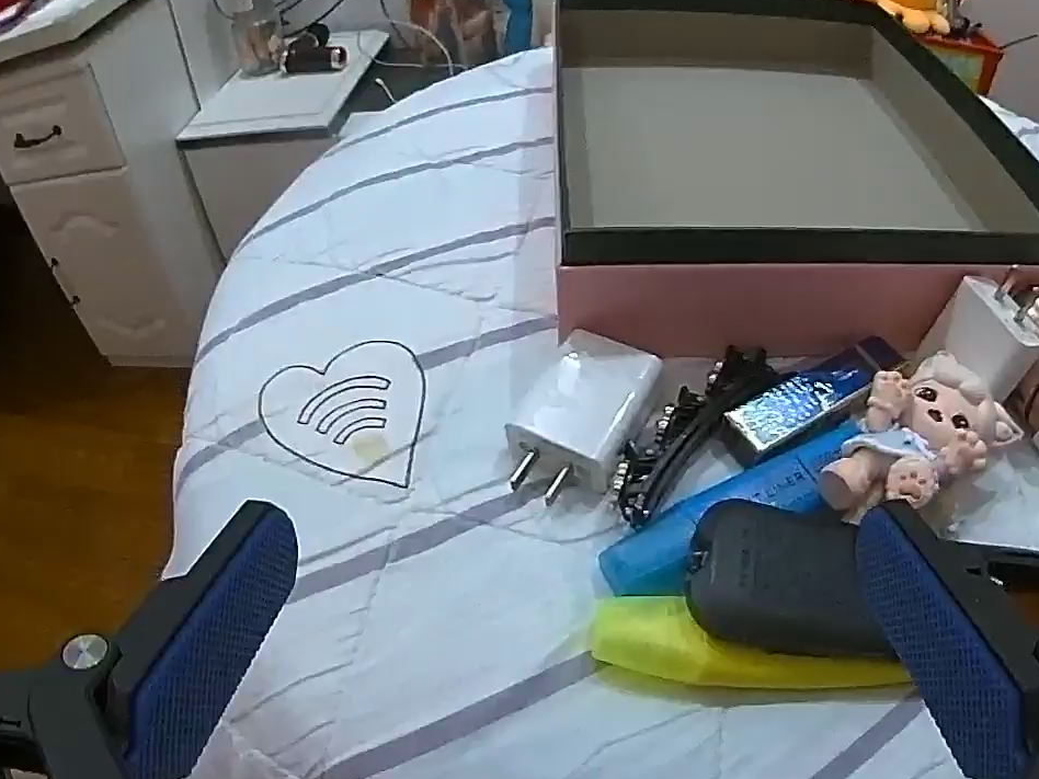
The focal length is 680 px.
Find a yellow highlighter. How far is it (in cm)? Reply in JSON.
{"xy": [643, 636], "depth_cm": 16.5}
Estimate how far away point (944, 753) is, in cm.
14.2
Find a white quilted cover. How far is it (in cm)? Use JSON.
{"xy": [424, 730], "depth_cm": 15.7}
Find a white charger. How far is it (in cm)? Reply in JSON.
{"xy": [589, 399], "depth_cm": 22.2}
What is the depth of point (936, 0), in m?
0.993
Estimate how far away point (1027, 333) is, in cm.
20.6
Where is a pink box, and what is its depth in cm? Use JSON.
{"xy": [778, 175], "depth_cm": 34.7}
